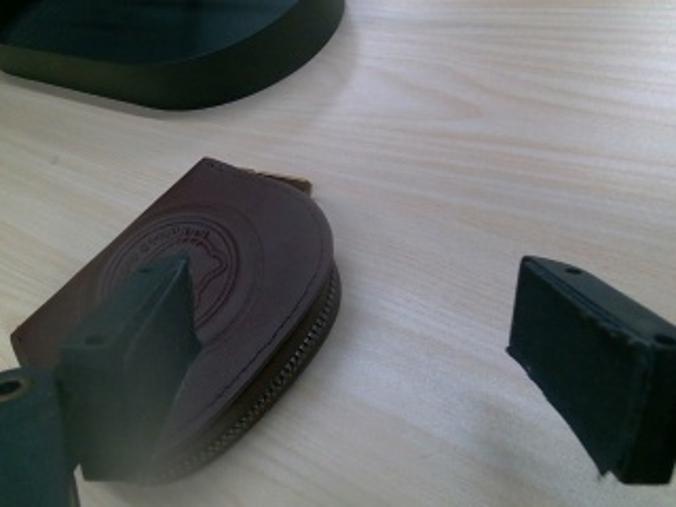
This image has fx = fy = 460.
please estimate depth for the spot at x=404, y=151 199 millimetres
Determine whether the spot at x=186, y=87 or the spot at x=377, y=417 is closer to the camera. the spot at x=377, y=417
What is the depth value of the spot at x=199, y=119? 238 millimetres
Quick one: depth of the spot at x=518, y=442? 132 millimetres
